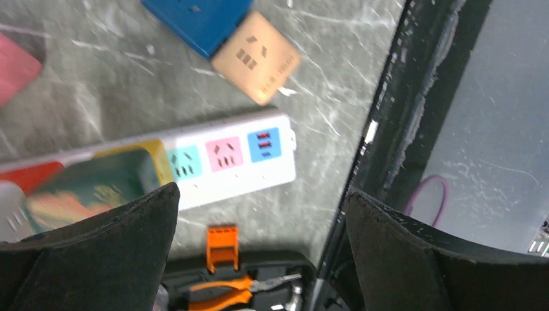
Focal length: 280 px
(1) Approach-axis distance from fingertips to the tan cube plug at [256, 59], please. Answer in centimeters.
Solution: ~12.7 cm
